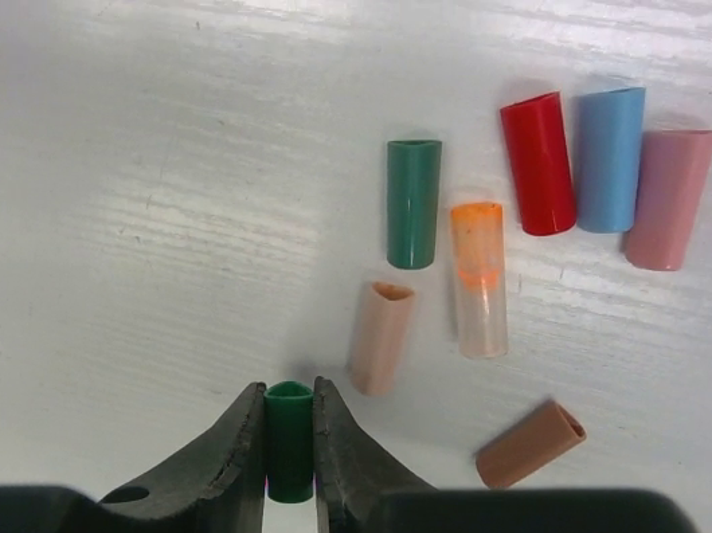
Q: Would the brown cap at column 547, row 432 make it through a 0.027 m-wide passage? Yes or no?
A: yes
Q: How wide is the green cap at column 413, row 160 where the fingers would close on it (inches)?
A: 0.5 in
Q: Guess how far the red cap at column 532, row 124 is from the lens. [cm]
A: 11.6 cm
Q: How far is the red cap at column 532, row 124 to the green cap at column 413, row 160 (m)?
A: 0.027 m
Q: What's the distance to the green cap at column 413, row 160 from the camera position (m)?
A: 0.123 m
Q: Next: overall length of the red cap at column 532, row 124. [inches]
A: 1.2 in
